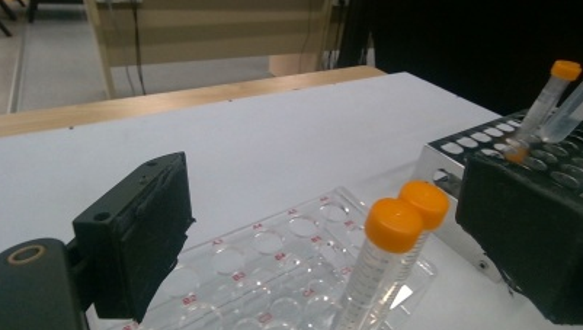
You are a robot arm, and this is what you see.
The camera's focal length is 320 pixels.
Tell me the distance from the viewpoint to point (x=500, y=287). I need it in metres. Point (x=500, y=287) sits about 0.247 metres away.
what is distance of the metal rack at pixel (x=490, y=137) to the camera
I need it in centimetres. Looks like 29.5 centimetres.
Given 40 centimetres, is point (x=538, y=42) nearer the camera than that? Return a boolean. false
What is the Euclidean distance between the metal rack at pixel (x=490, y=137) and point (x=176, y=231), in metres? Somewhere around 0.305 metres.
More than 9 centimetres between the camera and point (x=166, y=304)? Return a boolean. true
